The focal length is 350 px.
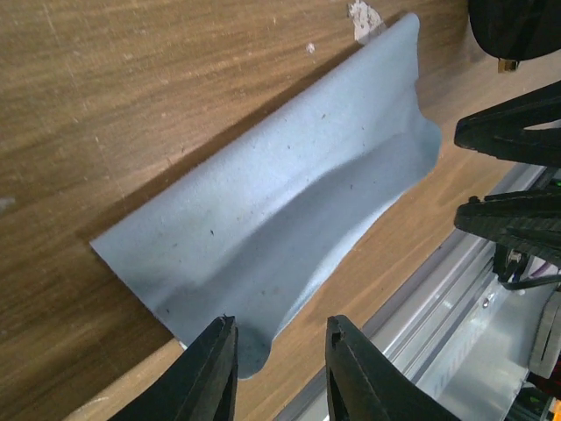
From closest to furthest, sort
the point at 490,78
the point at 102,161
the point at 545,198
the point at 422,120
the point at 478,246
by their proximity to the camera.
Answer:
the point at 102,161 → the point at 545,198 → the point at 422,120 → the point at 490,78 → the point at 478,246

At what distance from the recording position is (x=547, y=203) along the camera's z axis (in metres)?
0.103

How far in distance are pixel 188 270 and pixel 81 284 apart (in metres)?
0.026

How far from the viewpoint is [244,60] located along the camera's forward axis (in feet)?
0.301

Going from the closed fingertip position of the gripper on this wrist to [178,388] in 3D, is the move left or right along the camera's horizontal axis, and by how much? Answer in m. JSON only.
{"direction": "left", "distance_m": 0.018}

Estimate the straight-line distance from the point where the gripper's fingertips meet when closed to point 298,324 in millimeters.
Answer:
45

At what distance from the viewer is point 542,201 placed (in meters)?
0.104

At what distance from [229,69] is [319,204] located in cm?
5.7

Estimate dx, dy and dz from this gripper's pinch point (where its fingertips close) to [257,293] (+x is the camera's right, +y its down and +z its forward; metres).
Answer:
(-0.008, -0.008, 0.019)

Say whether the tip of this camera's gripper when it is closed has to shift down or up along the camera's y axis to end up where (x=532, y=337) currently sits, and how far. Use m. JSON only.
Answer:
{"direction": "down", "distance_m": 0.174}

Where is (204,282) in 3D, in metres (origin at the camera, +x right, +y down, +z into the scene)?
(-0.022, 0.020, 0.100)

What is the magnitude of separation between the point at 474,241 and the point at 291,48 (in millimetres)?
234

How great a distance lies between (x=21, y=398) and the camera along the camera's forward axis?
0.076 metres

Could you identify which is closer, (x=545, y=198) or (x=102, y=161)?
(x=102, y=161)

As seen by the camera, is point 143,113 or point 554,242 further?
point 554,242

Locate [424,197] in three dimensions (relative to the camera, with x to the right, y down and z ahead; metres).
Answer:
(0.078, -0.009, 0.185)

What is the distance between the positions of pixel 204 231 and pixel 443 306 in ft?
0.726

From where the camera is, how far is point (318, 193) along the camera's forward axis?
12.4 cm

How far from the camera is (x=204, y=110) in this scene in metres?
0.088

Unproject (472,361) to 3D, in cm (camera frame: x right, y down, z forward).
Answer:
(19.8, 15.1, 34.8)

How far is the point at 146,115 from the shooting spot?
79 mm

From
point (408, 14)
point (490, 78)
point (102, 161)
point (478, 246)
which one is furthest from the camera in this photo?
point (478, 246)

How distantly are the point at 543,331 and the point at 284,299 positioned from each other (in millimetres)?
649

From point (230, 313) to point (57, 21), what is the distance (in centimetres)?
8.5

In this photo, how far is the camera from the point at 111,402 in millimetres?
92

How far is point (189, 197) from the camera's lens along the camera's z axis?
89 millimetres

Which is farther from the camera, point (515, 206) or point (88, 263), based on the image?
point (515, 206)
